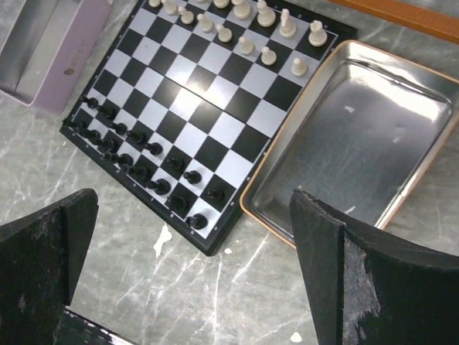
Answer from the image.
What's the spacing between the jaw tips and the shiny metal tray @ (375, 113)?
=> Distance is 26.2 cm.
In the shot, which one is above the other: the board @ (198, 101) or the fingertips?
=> In the shot, the board @ (198, 101) is above the fingertips.
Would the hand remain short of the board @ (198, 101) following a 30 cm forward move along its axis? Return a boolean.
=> false
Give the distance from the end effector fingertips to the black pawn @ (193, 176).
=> 22.2 cm away.
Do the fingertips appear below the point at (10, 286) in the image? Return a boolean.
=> False.
